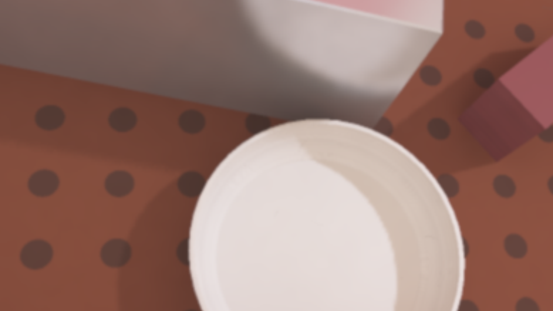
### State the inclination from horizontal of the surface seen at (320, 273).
approximately 0 degrees

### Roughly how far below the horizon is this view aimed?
approximately 66 degrees

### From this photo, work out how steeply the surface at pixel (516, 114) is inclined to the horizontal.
approximately 90 degrees

